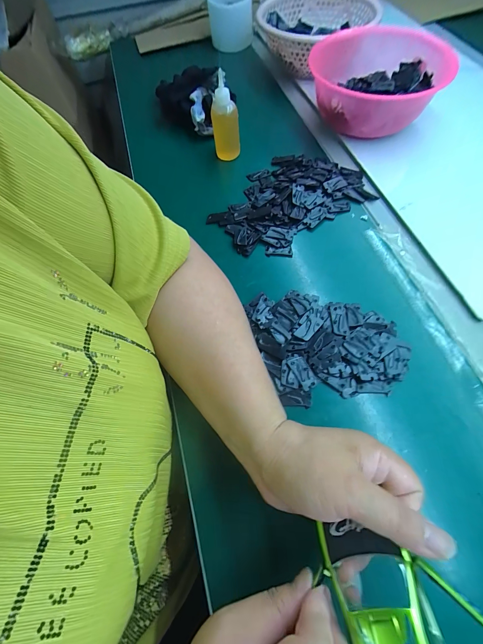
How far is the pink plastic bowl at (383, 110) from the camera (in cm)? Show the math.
Opposite edges: (309, 68), (459, 68)
Actual span ≈ 23.0 cm
Apparent span = 459 − 309 = 150 px
Focal length ≈ 280 px
Distance from the camera = focal length × actual span / apparent span = 280 × 23.0 / 150 = 42.9 cm
